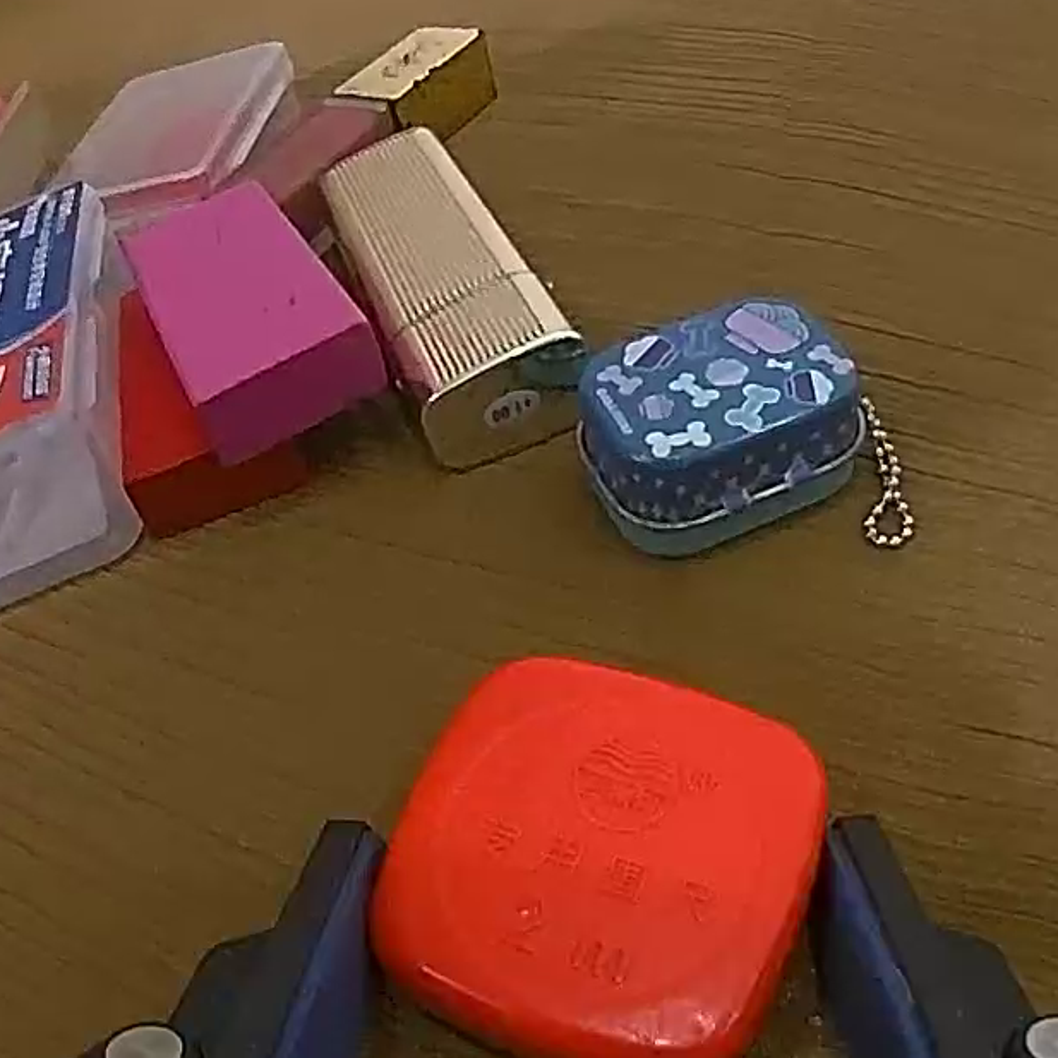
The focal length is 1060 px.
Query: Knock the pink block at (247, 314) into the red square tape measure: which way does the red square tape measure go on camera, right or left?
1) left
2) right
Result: 2
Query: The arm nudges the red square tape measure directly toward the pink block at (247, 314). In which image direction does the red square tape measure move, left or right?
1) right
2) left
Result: 2
